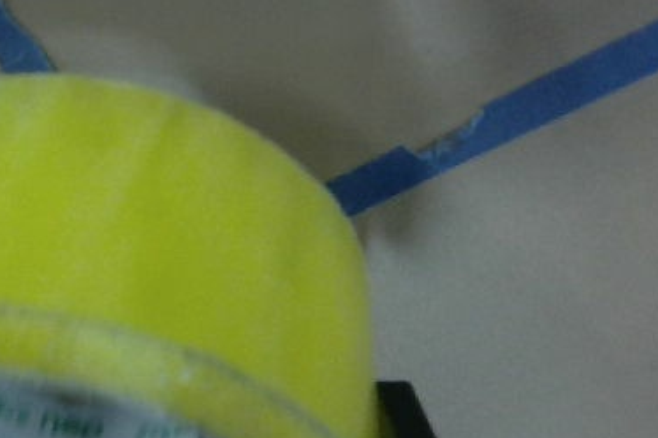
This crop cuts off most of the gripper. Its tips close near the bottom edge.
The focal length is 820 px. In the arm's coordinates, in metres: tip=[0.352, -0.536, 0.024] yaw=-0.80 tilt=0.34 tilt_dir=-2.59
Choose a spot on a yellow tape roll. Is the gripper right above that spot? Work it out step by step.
Yellow tape roll: at (78, 234)
Going straight down, the gripper lands at: (308, 431)
Gap right in the image: about -0.030 m
Gap up in the image: about 0.064 m
Image right, in the arm's axes = (cos(yaw), sin(yaw)) = (cos(-0.80), sin(-0.80)) = (0.697, -0.717)
Image up, in the arm's axes = (-sin(yaw), cos(yaw)) = (0.717, 0.697)
Move = gap right * image right + gap up * image up = -0.030 * (0.697, -0.717) + 0.064 * (0.717, 0.697) = (0.025, 0.066) m
New position = tip + move = (0.352, -0.536) + (0.025, 0.066) = (0.377, -0.470) m
Length of the move = sqrt(0.025^2 + 0.066^2) = 0.071 m
Lined up (within 0.02 m)? 0.071 >= 0.02, so no
